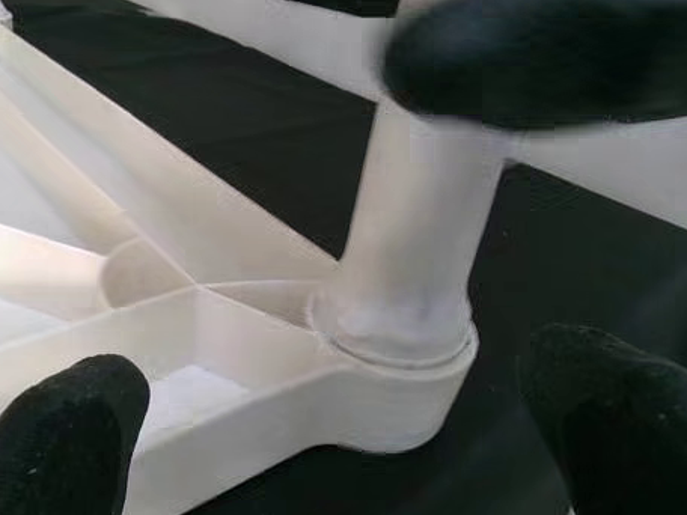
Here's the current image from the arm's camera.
depth reading for the spot at (606, 514) = 7.8 cm
est. distance the spot at (268, 467) to the spot at (472, 503) = 6.8 cm
estimated depth of the spot at (64, 300) = 20.2 cm
closer one (the spot at (246, 297), the spot at (421, 155)) = the spot at (421, 155)
the spot at (597, 356) vs the spot at (268, 467) nearer = the spot at (597, 356)
camera range to the spot at (472, 503) = 19.6 cm
